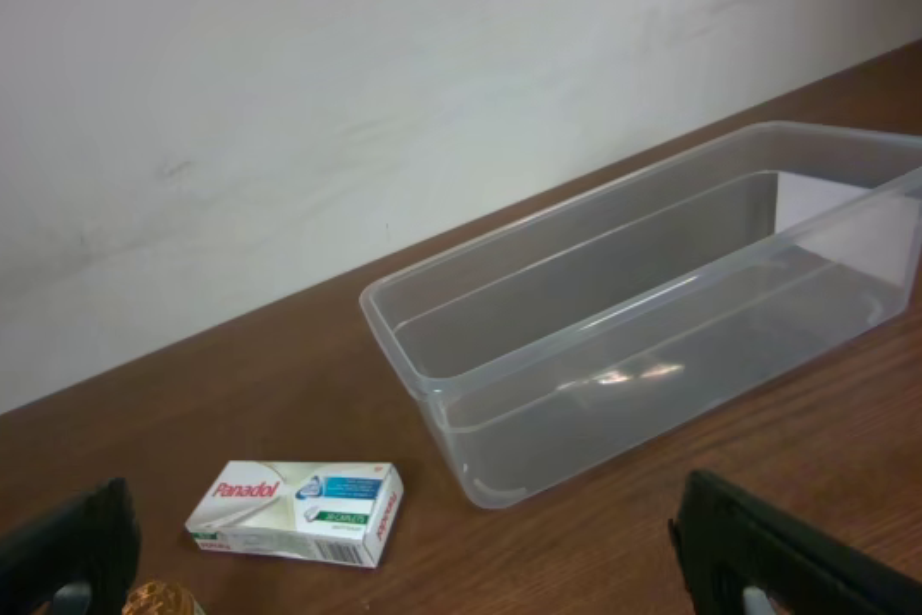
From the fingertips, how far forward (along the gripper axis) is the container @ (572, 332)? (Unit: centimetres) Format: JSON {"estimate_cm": 15.4}
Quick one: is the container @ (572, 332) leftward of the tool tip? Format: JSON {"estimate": false}
